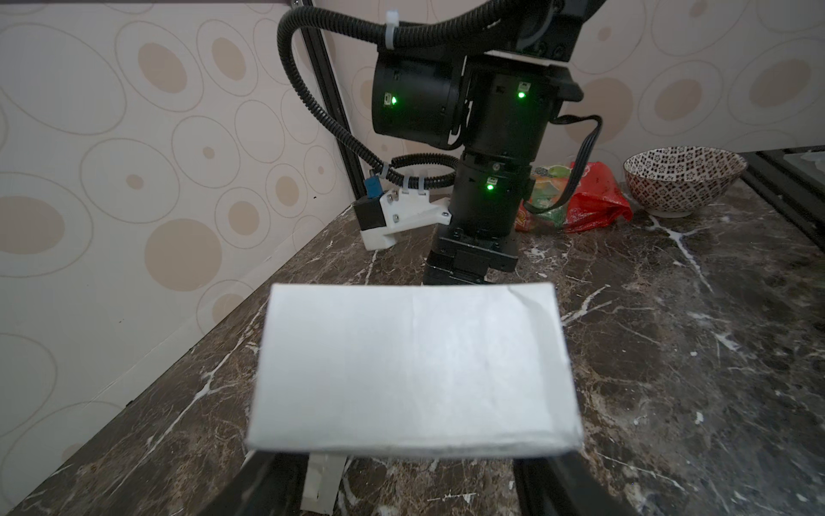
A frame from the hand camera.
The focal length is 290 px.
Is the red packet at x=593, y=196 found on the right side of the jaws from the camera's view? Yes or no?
yes
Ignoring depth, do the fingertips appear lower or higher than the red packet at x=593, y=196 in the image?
lower
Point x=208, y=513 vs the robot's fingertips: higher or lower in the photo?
lower
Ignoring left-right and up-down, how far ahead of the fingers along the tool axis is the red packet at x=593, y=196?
~31.8 cm
